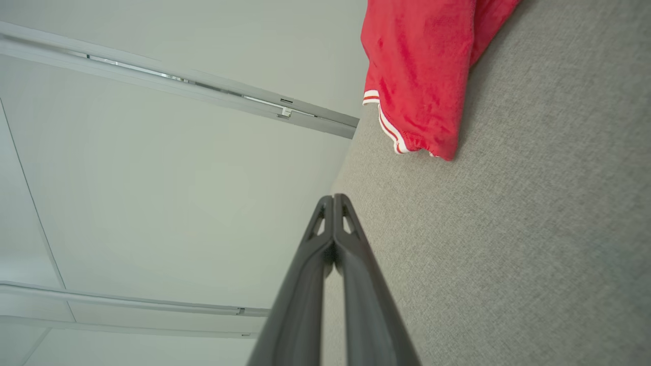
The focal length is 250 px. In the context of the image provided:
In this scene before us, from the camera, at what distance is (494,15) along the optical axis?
160mm

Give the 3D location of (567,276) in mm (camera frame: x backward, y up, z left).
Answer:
(-113, -45, -115)

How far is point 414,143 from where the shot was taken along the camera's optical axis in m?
0.200

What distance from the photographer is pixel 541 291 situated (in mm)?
122

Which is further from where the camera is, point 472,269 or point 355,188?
point 355,188

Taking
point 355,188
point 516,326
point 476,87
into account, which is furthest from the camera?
point 355,188

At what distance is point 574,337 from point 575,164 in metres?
0.081

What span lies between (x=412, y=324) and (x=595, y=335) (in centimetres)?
11.6

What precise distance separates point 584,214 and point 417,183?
0.112 meters

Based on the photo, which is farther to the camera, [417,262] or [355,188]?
[355,188]

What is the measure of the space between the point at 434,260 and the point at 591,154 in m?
0.111

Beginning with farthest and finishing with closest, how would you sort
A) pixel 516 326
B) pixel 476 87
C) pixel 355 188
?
pixel 355 188 > pixel 476 87 > pixel 516 326

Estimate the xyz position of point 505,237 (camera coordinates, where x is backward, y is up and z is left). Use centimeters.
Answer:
(-14.1, -3.2, -10.3)

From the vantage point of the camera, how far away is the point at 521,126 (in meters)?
0.141

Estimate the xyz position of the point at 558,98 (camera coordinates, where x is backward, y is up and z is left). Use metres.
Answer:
(-0.125, 0.043, -0.121)

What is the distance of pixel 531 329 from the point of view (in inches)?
4.90

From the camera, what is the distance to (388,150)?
0.266 meters

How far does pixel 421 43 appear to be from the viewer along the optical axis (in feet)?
0.585

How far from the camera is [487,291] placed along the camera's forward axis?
5.77 inches

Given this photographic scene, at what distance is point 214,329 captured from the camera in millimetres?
1102

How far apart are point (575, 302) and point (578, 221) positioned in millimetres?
38

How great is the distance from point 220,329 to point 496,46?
1347 millimetres

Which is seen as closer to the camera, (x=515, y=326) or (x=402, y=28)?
(x=515, y=326)
